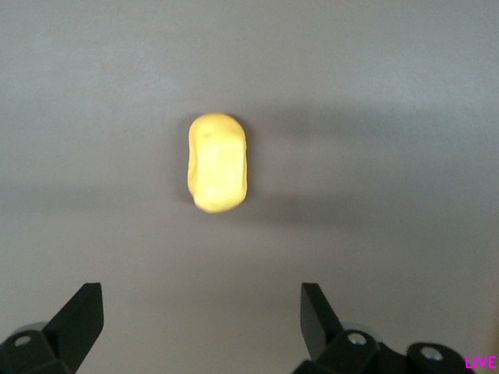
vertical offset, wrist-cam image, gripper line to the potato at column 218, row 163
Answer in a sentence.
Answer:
Go 6.4 centimetres up.
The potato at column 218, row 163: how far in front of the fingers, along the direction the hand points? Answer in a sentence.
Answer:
I'd say 12.3 centimetres.
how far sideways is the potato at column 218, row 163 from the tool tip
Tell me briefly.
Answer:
Something like 0.6 centimetres to the right.
